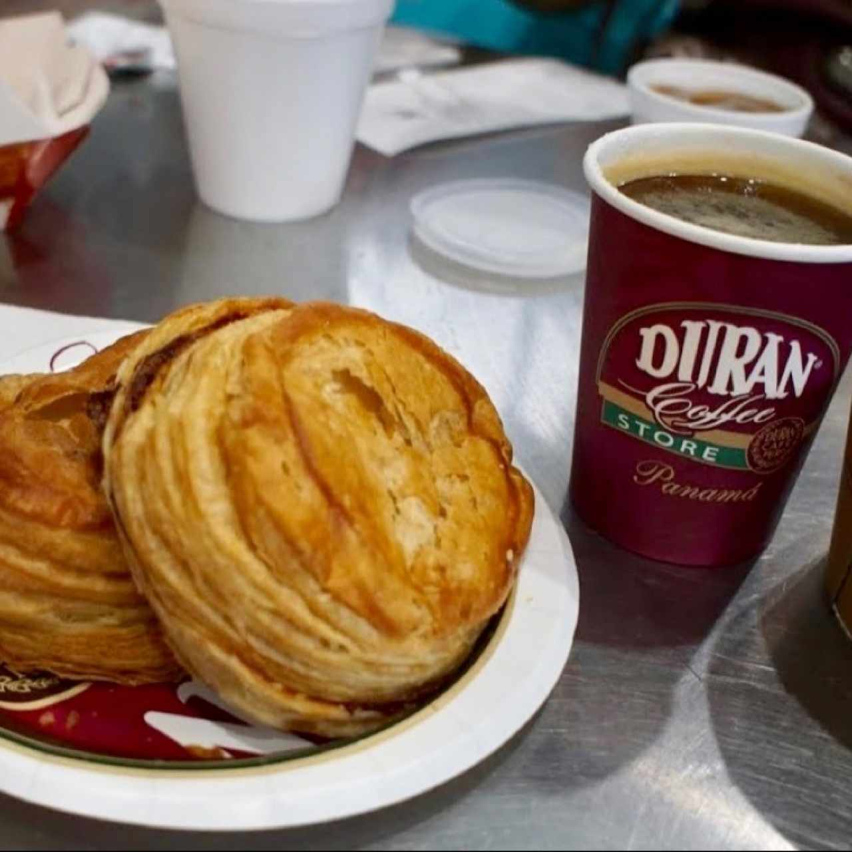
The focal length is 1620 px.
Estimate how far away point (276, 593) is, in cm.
38.6
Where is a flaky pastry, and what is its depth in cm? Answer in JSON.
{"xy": [312, 508], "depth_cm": 38.8}
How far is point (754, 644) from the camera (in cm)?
44.9
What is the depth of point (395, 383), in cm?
41.7
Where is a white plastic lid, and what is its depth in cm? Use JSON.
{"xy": [506, 225], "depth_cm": 63.6}
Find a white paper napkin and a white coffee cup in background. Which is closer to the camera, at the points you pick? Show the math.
White paper napkin: at (483, 102), depth ≈ 75.9 cm
White coffee cup in background: at (715, 82), depth ≈ 67.7 cm
Compare the depths: 67.7 < 75.9
Closer to the camera: white coffee cup in background
